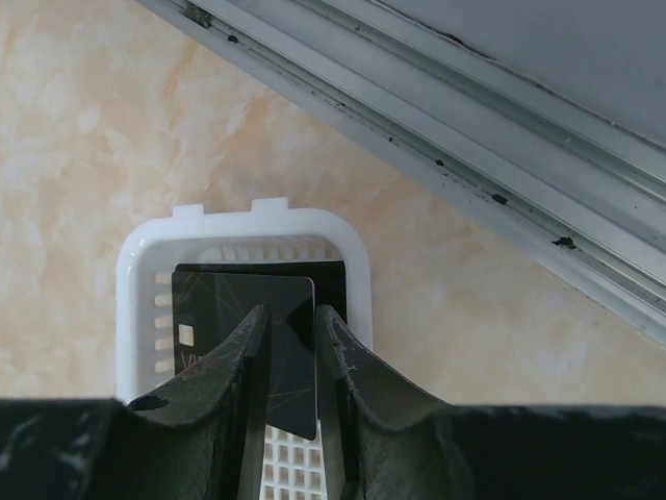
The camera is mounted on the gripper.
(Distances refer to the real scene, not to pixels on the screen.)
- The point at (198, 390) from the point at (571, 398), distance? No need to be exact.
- approx. 14 centimeters
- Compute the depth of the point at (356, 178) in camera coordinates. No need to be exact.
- approx. 19 centimeters
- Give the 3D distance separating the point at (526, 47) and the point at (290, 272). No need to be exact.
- approx. 16 centimeters
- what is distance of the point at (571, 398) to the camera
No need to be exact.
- approx. 16 centimeters
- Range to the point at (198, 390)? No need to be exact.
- approx. 8 centimeters
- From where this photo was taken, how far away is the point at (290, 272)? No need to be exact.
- approx. 17 centimeters
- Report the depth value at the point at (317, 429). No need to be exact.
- approx. 18 centimeters
